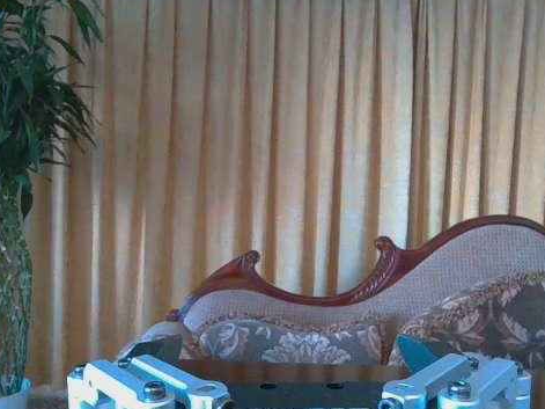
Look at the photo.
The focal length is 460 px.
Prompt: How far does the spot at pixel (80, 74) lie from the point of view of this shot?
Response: ~242.8 centimetres.

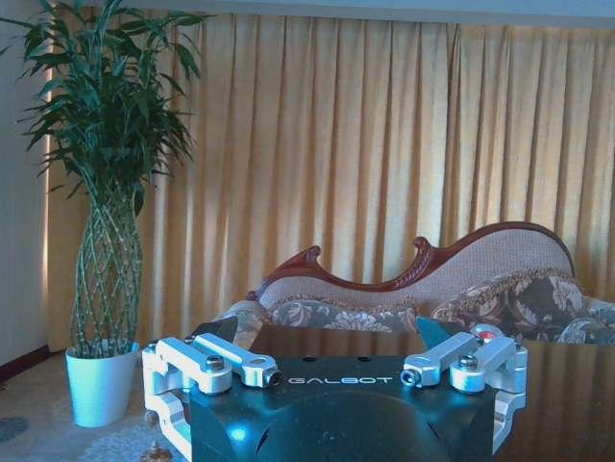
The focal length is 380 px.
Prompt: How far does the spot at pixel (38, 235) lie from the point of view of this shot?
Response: ~246.0 centimetres.

